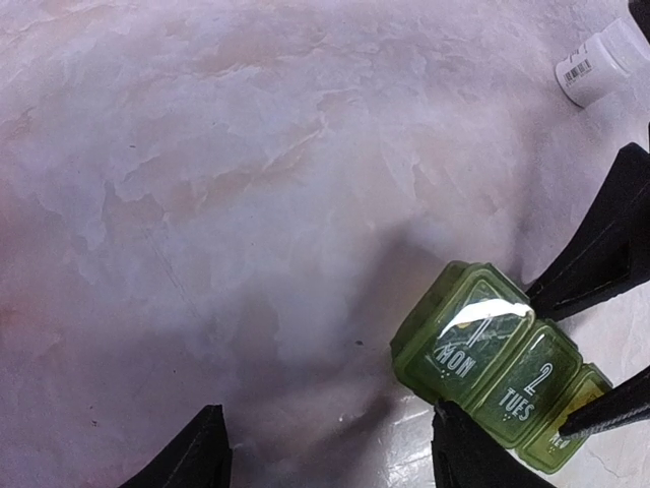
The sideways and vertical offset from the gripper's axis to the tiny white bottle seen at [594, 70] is 0.149 m right and 0.111 m up.
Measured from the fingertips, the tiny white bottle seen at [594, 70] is 0.215 m away.
